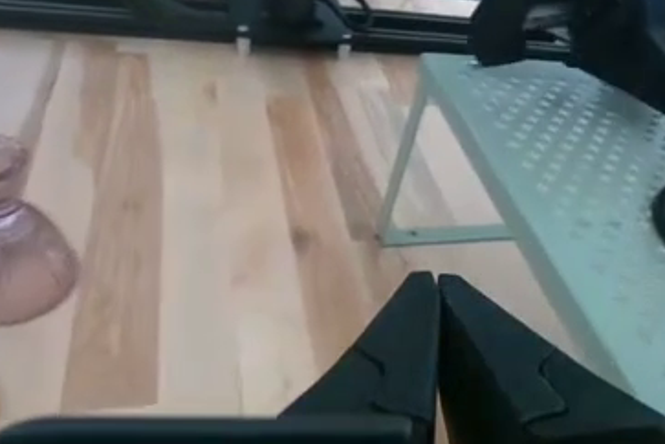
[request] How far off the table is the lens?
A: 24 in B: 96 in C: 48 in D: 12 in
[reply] D: 12 in
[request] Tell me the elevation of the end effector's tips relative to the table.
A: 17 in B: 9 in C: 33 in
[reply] B: 9 in
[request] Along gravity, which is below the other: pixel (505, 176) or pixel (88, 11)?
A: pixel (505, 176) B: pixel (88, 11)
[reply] B: pixel (88, 11)
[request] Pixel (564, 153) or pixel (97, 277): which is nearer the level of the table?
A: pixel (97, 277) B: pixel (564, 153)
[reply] A: pixel (97, 277)
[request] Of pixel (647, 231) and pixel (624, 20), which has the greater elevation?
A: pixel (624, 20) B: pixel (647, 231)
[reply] A: pixel (624, 20)
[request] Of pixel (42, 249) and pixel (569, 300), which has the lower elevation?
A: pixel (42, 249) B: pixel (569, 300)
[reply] A: pixel (42, 249)
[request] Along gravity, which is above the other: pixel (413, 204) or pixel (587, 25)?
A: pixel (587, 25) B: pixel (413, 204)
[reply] A: pixel (587, 25)
